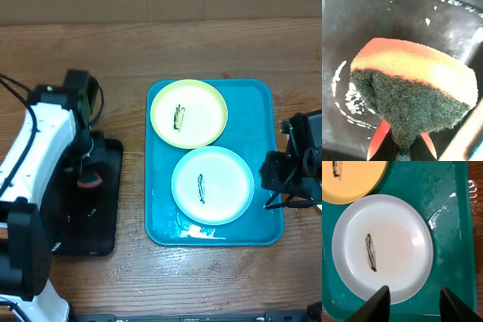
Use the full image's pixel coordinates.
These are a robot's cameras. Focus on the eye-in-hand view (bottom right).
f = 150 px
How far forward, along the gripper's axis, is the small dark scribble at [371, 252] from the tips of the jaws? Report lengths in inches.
6.4 inches
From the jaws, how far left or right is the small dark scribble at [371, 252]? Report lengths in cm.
8.1 centimeters to the left
